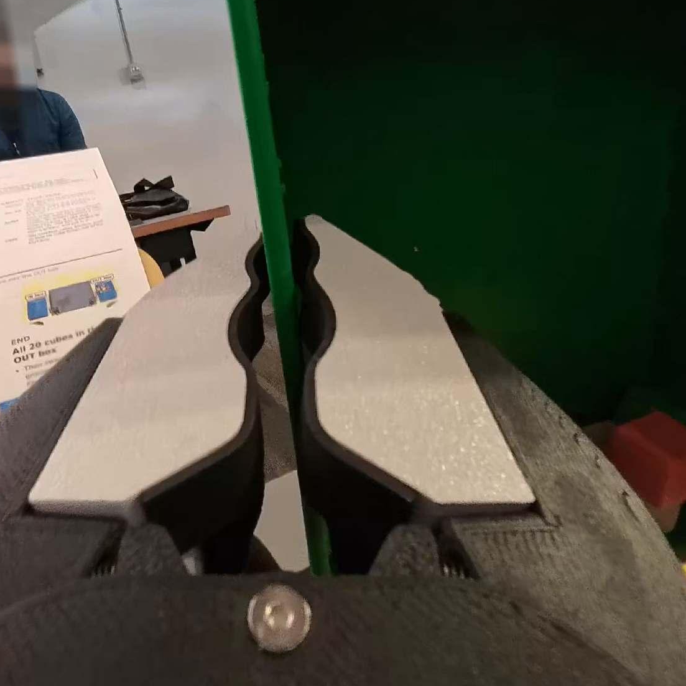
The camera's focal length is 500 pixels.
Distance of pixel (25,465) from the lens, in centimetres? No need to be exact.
It's 7 centimetres away.
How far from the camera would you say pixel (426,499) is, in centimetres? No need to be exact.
It's 7 centimetres away.
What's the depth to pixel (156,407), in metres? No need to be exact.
Pixel (156,407) sits about 0.07 metres away.
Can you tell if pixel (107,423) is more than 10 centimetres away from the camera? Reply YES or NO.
NO
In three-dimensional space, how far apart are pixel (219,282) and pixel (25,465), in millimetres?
They're about 48 millimetres apart.
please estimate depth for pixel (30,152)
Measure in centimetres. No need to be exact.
Close to 180 centimetres.
